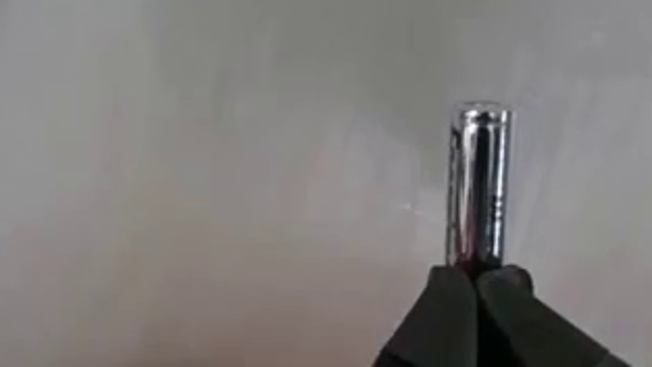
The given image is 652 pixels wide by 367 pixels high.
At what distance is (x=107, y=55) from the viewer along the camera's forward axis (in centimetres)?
13.4

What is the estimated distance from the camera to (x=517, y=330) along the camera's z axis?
80 millimetres

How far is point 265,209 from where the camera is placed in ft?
0.479

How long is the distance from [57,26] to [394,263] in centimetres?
8.1

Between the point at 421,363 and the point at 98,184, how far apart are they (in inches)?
3.73

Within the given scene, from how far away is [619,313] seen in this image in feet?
0.496

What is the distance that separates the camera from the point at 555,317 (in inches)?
3.31

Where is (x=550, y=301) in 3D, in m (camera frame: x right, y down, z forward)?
(0.051, 0.027, 0.151)

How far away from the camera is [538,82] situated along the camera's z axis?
0.128m

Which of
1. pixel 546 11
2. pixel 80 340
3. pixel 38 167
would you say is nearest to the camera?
pixel 546 11

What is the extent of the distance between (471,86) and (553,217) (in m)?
0.035

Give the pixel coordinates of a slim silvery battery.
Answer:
(478, 184)

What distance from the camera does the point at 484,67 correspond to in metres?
0.128

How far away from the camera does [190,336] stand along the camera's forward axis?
0.163 meters

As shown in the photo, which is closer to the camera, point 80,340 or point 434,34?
point 434,34

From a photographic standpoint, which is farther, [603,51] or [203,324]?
[203,324]

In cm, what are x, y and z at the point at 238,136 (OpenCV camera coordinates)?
(-1.7, -0.9, 13.9)

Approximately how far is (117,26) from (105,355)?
79mm
